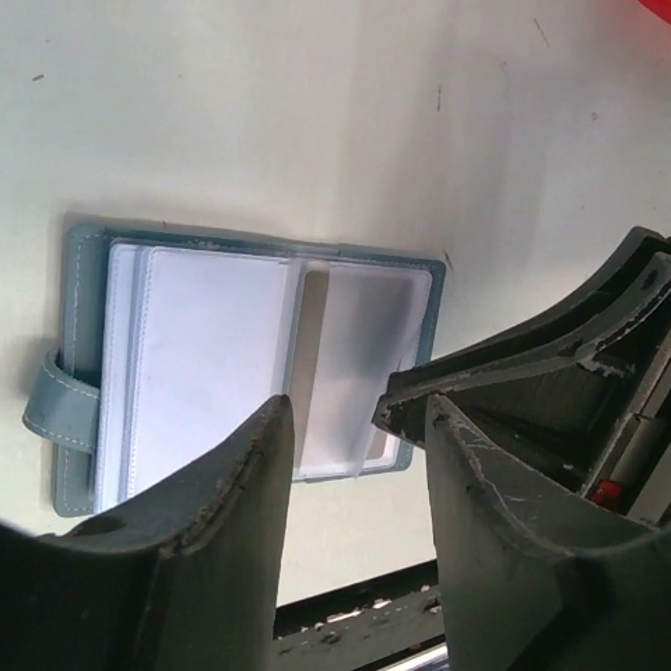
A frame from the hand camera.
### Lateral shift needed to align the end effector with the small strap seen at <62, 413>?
3.7 inches left.

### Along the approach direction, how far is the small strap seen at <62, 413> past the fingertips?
0.8 inches.

